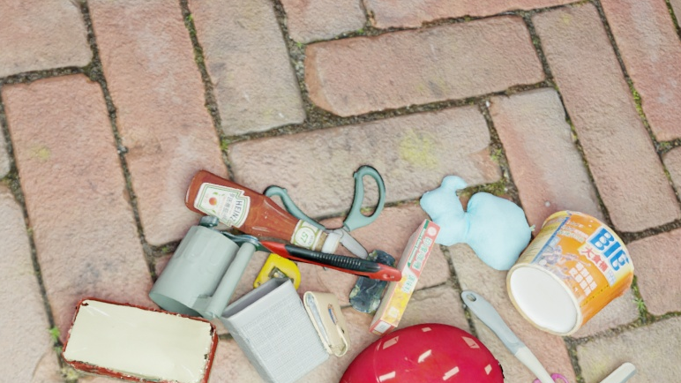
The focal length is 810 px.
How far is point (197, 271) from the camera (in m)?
0.969
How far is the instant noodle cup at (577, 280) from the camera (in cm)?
110.6
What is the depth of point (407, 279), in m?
1.081
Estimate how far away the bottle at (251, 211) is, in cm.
106.6
